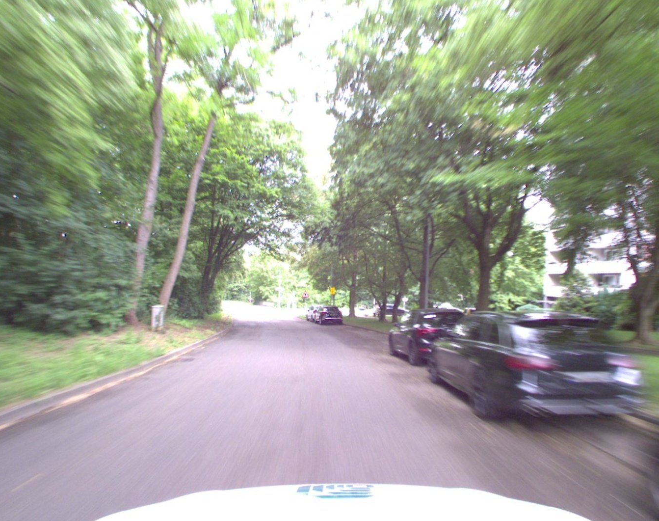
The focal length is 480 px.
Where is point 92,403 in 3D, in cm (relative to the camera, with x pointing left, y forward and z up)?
(382, 753, -230)

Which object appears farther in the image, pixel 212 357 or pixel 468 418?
pixel 212 357

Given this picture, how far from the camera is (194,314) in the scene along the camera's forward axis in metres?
28.0

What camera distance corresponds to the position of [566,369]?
552cm

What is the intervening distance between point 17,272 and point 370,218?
20.0m

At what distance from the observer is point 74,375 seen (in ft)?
29.3

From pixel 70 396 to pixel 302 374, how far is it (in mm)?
4546

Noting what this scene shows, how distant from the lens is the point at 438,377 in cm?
902

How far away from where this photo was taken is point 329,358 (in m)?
13.6

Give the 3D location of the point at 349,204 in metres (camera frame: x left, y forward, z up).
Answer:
(-1.10, 25.62, 2.85)

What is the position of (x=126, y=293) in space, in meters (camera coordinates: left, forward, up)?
(7.29, 17.12, -1.22)

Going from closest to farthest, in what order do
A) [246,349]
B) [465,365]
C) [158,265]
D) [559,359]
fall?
1. [559,359]
2. [465,365]
3. [246,349]
4. [158,265]

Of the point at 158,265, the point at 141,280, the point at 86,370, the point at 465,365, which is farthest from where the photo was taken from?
the point at 158,265

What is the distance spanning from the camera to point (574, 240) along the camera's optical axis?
27534mm

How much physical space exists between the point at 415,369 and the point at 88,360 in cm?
779

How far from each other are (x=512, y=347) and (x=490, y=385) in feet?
2.21

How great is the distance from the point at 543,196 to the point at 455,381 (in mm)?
4494

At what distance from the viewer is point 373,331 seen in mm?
27159

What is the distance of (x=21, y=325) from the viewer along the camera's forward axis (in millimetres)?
13183

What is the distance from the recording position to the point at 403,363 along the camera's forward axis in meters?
12.3

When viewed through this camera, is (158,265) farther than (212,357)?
Yes

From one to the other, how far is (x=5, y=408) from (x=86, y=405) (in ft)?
3.73

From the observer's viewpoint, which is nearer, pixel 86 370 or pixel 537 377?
pixel 537 377
